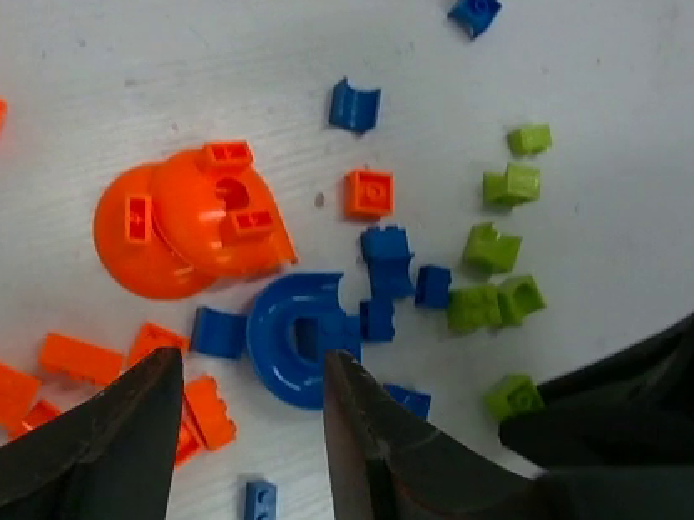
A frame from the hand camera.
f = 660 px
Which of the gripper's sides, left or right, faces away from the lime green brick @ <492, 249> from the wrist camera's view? left
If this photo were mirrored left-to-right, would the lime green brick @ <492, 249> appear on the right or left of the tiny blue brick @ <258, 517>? left
